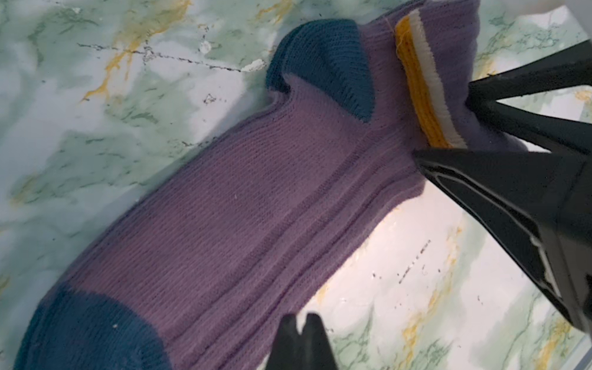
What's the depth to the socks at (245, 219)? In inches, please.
6.7 inches

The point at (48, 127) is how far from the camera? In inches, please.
5.4 inches

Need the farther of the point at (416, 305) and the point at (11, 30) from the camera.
the point at (416, 305)

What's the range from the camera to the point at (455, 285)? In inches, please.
9.1 inches

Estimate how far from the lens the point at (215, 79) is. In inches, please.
6.3 inches

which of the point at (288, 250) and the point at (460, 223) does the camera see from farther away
the point at (460, 223)

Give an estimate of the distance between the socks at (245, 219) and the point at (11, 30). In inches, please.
4.2 inches

